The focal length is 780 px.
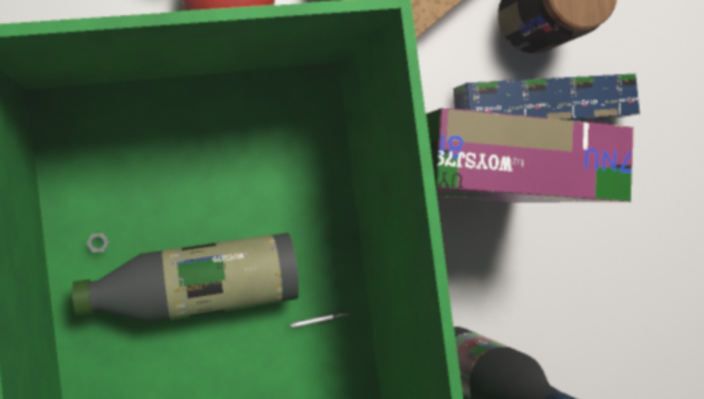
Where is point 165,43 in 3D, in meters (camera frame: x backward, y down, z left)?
(-0.561, -0.114, 0.136)

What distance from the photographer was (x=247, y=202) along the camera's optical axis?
2.398ft

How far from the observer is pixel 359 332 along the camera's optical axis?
754 millimetres

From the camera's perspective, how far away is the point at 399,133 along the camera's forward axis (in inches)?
22.98

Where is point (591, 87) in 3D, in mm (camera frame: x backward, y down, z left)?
(-773, -113, -241)

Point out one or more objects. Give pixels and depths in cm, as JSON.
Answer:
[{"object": "box", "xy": [554, 98], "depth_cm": 76.4}, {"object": "jar", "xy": [558, 3], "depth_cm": 68.7}]

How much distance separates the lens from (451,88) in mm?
780

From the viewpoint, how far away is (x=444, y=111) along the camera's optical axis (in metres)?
0.557

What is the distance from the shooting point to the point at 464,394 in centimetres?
67.7

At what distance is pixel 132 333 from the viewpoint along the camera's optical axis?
70.8 cm

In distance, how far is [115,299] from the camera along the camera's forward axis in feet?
2.155
